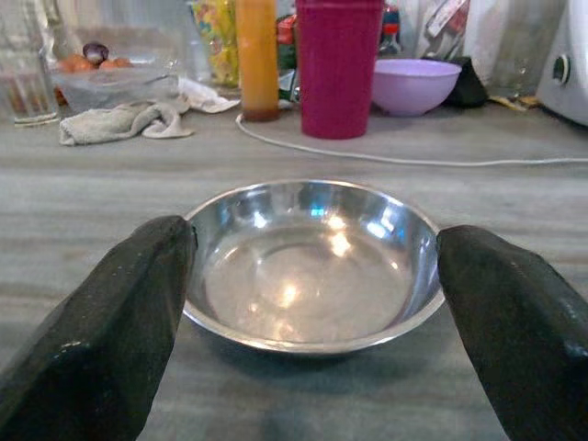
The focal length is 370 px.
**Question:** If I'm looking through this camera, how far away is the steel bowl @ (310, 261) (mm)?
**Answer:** 234 mm

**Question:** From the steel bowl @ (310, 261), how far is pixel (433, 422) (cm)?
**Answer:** 11.1 cm

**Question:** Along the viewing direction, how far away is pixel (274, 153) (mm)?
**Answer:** 409 mm

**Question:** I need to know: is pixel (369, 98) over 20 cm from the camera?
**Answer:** yep

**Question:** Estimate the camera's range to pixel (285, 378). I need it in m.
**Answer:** 0.165 m

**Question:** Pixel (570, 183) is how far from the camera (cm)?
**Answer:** 33.6 cm

